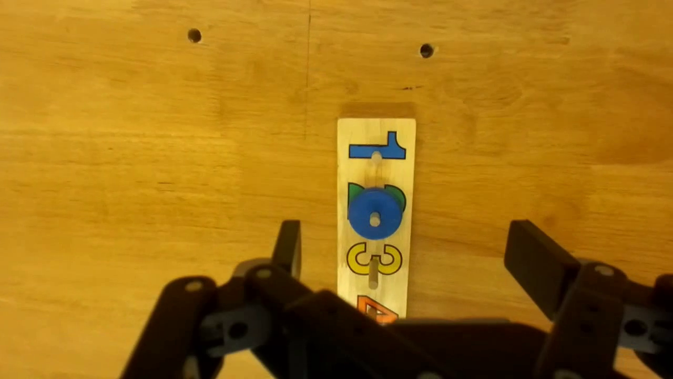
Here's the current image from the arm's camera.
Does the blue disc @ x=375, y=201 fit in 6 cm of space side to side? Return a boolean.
True
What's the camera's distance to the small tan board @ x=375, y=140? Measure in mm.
269 mm.
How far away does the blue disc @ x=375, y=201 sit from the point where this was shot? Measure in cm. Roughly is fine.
27 cm.
